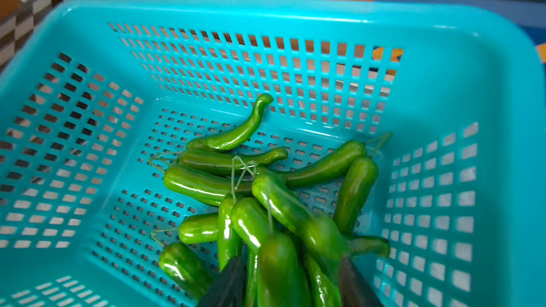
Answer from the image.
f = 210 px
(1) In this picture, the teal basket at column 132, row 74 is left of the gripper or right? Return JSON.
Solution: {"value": "left"}
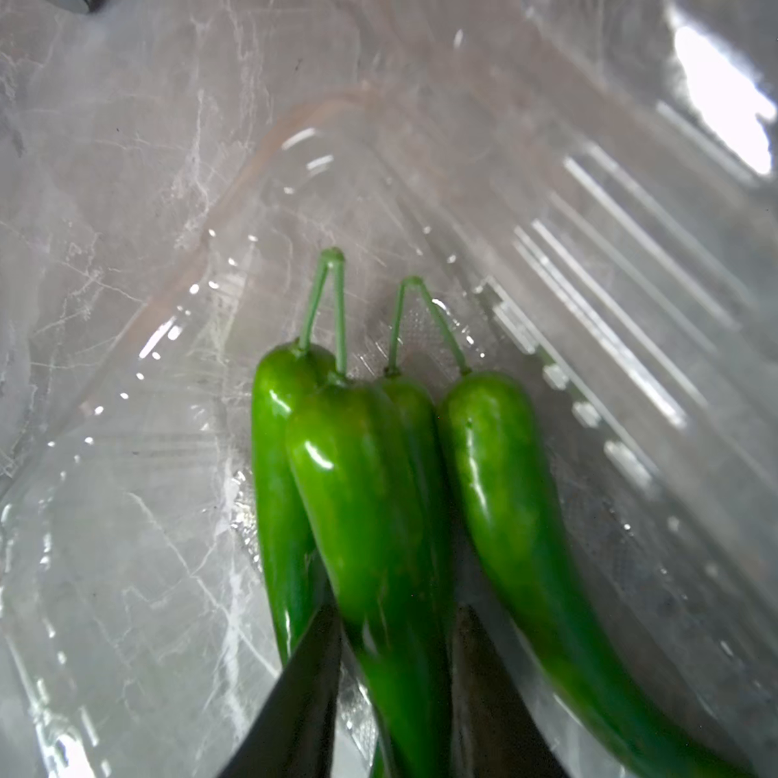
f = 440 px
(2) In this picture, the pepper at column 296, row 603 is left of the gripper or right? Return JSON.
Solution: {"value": "left"}
